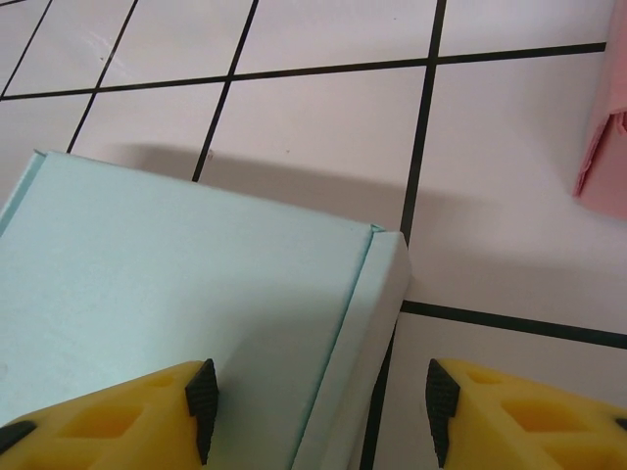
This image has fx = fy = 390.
Need the closer of the spot at column 78, row 50 and the spot at column 217, row 397 to the camera.
The spot at column 217, row 397.
Would you say the spot at column 227, row 62 is behind the spot at column 601, row 367, depth-wise, from the camera's view? Write 1 for yes and 0 for no.
1
Determine whether the spot at column 562, row 332 is located at a distance greater than 5 centimetres from the camera. Write 1 for yes and 0 for no.
1
